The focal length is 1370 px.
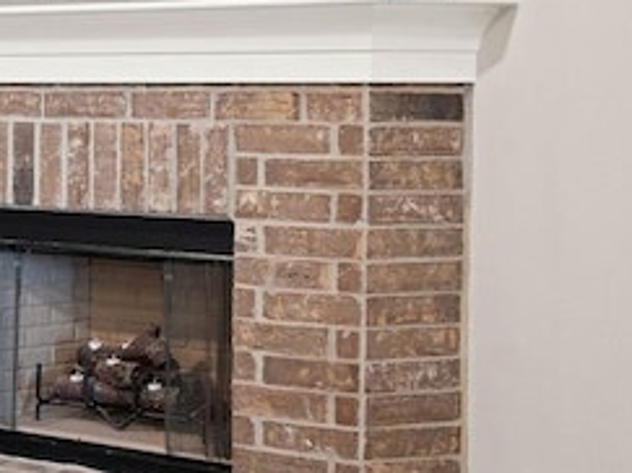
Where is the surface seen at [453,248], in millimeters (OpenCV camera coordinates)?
(278, 22, 2850)

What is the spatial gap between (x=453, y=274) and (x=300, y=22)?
606mm

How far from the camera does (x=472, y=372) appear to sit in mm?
2870

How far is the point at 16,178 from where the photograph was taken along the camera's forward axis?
313 cm

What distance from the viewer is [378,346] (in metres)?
2.79

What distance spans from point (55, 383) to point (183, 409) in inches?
16.3

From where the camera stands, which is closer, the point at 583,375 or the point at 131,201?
the point at 583,375

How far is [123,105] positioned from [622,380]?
49.4 inches

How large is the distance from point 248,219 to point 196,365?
0.44 meters

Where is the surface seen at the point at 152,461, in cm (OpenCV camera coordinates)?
(-37, 51, 313)

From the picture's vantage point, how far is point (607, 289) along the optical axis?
2.37 meters

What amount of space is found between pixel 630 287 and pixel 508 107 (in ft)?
1.80

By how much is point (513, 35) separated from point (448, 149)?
0.28 meters

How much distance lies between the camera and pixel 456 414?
2.88 meters

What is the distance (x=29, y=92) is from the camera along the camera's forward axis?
309cm

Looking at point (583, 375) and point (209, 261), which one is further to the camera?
point (209, 261)

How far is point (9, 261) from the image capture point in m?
3.33

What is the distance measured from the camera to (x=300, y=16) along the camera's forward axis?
2707 mm

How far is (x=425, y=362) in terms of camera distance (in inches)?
112

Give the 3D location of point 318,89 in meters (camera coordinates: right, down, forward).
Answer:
(0.00, -0.30, 2.79)

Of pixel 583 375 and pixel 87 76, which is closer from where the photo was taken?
pixel 583 375
